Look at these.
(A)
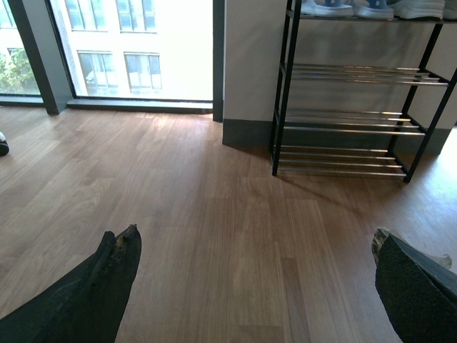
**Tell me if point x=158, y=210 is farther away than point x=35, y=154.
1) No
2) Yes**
1

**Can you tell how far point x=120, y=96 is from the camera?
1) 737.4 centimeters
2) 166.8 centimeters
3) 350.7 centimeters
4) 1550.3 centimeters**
2

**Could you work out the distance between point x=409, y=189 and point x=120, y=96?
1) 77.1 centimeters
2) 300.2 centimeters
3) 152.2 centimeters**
3

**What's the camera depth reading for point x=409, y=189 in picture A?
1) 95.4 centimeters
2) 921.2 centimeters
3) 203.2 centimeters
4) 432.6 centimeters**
1

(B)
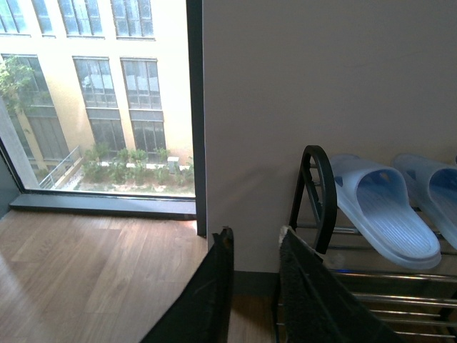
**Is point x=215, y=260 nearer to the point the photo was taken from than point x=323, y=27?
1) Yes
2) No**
1

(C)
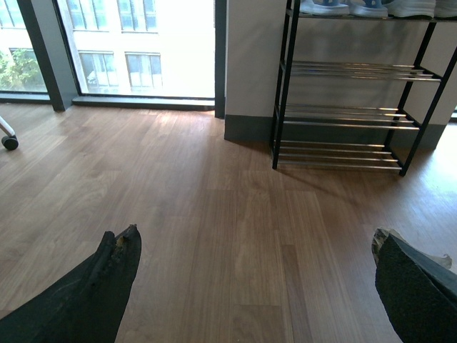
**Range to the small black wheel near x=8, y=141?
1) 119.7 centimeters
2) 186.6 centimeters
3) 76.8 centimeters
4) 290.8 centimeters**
1

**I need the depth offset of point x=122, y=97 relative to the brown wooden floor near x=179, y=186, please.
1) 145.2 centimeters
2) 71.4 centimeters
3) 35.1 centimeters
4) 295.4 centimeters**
2

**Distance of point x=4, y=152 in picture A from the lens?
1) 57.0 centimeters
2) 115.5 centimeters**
2

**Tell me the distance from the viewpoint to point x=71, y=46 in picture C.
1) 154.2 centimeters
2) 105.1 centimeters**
1

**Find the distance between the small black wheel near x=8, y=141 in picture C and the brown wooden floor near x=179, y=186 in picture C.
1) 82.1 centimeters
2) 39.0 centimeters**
1

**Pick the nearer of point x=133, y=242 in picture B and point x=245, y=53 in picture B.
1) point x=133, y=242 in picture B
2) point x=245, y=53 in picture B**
2

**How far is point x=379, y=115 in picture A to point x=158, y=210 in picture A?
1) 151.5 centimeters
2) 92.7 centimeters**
2

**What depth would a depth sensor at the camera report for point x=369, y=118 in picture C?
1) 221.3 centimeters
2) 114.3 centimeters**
2

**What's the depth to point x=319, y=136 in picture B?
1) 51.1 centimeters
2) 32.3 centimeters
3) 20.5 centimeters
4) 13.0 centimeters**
1

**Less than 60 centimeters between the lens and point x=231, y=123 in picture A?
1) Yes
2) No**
2

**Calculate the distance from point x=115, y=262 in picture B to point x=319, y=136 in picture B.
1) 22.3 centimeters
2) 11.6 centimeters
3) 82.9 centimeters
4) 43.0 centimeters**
3

